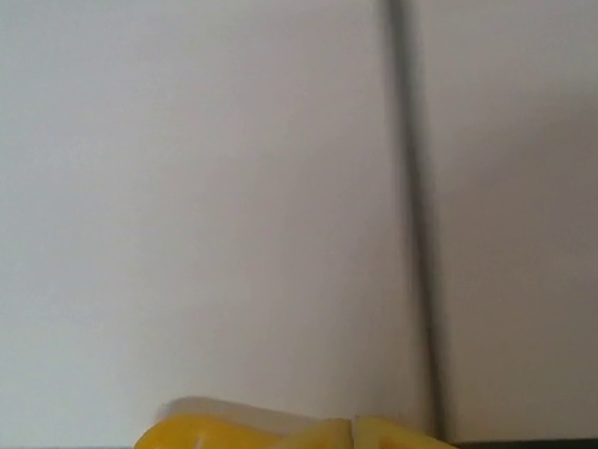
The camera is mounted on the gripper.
distance from point column 226, row 13 to point column 23, row 373 (millimetres): 85
direct distance point column 151, row 270–point column 409, row 384 (millimetres): 54
more distant: point column 588, row 108 or point column 151, row 270: point column 151, row 270
point column 226, row 13 observed depth (millimetres): 107
point column 346, row 100 camera range (millimetres): 101
point-to-point distance point column 367, row 165–point column 588, row 108 (millimetres): 38
camera proximity point column 23, row 373 vs point column 409, row 384: point column 409, row 384
lens-to-point column 367, row 165 distance (millimetres): 100
